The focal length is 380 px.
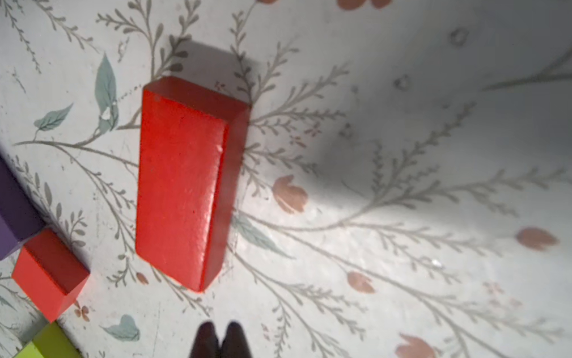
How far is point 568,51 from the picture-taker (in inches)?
3.25

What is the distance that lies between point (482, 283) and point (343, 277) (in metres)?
0.035

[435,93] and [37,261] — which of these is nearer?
[435,93]

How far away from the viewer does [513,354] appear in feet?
0.377

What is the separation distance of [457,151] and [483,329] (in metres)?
0.046

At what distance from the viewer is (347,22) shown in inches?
3.64

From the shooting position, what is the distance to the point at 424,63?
0.091m

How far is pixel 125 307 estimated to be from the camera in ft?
0.571

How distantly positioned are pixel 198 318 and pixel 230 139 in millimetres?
84

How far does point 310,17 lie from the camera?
0.310 feet

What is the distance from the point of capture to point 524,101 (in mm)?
89

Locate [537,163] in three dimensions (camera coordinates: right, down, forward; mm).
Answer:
(53, -4, 93)

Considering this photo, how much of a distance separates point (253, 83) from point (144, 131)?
3.6 cm

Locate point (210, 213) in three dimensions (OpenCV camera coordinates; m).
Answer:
(-0.023, 0.009, 0.114)

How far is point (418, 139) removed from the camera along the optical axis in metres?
0.099

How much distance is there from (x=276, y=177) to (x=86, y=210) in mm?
94

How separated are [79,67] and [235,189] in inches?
2.86

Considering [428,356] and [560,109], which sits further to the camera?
[428,356]

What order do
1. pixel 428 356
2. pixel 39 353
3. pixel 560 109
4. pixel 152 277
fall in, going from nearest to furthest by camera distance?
pixel 560 109, pixel 428 356, pixel 152 277, pixel 39 353

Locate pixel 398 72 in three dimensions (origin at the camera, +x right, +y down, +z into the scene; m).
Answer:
(0.026, -0.024, 0.094)

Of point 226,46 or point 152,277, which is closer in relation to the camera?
point 226,46

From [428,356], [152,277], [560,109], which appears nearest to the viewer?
[560,109]

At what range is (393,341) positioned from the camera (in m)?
0.127
